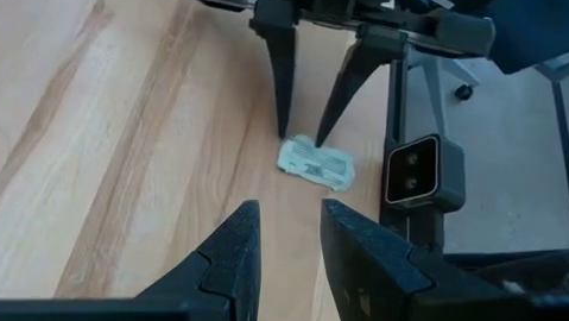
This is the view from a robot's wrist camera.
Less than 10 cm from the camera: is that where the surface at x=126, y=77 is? No
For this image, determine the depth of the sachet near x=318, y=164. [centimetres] 26.8 cm
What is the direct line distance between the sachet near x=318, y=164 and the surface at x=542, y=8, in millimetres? 1113 mm
